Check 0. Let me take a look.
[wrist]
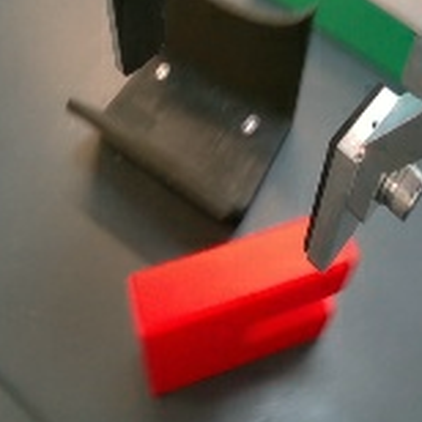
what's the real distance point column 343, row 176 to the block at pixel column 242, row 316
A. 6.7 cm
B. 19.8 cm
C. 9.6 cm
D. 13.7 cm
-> C
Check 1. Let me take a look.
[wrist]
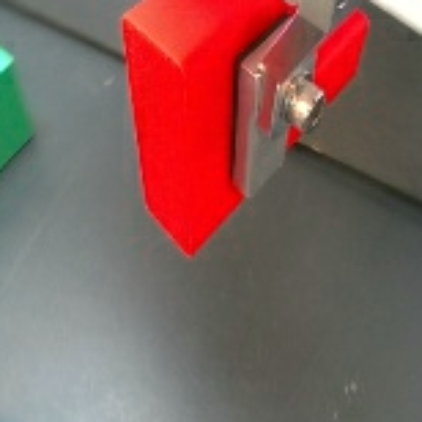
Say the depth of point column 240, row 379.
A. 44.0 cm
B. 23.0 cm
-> B
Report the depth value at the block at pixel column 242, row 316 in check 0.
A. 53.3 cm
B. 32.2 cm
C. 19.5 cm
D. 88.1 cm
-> C
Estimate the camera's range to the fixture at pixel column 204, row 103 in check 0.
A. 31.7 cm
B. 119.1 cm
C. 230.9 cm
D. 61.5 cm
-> A
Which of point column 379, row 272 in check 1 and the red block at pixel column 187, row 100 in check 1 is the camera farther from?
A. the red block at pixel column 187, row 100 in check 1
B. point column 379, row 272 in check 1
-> B
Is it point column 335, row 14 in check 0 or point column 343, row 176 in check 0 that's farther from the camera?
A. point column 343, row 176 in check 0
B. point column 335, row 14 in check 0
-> B
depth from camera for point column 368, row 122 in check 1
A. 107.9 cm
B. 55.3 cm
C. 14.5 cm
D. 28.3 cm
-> D
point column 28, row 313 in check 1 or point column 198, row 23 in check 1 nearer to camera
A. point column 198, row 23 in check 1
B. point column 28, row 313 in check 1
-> A
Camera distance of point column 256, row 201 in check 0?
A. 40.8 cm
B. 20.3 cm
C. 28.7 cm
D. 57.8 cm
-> C
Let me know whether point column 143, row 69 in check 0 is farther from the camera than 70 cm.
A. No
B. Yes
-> A
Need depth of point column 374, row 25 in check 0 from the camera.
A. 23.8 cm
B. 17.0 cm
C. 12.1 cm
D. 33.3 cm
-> D
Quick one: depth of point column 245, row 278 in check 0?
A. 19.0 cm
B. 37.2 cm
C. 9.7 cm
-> A
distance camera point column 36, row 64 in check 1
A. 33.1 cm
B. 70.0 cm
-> A
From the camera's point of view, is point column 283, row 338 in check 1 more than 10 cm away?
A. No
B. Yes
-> B
